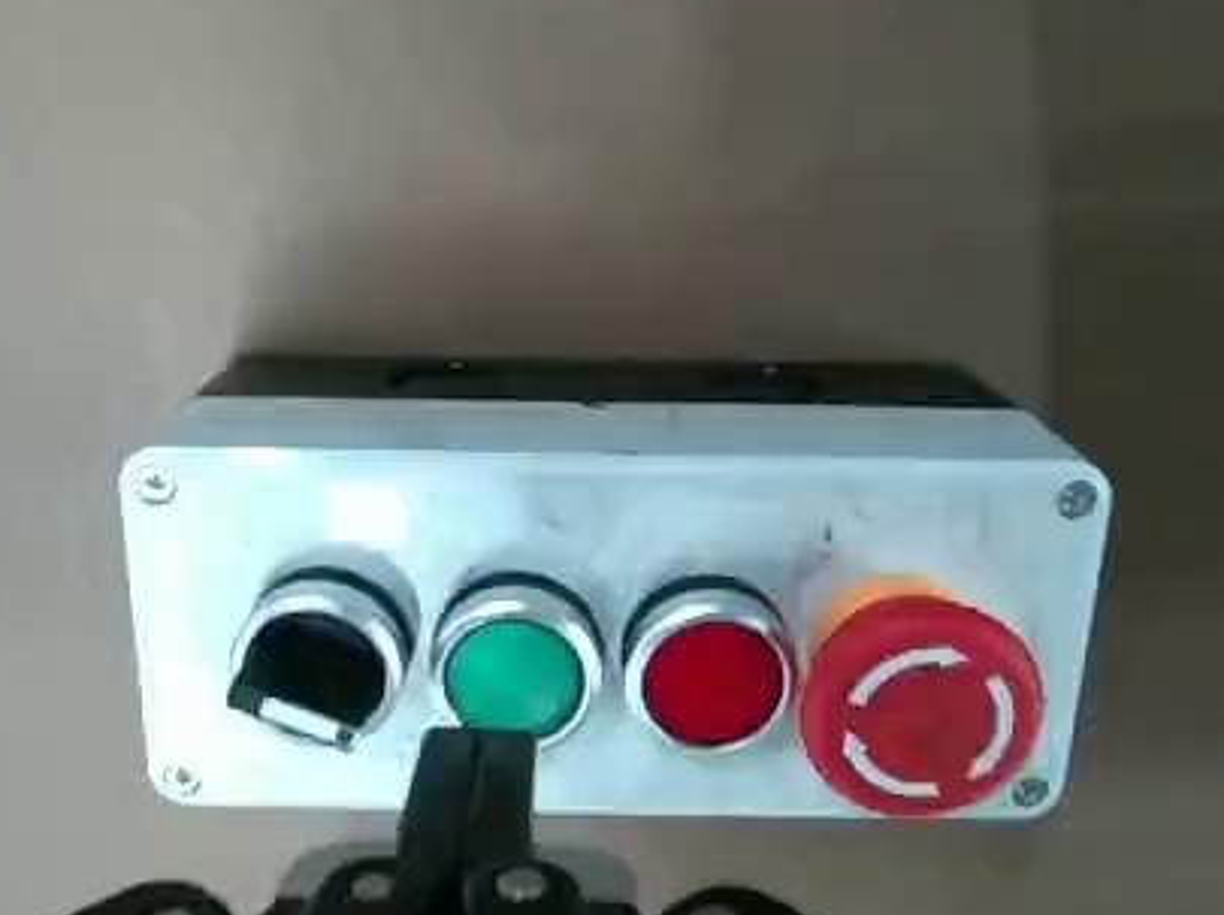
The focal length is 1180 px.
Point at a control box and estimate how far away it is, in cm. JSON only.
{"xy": [754, 590], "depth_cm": 20.0}
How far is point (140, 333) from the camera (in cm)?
25.9
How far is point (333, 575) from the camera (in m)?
0.200
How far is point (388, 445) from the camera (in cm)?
20.1
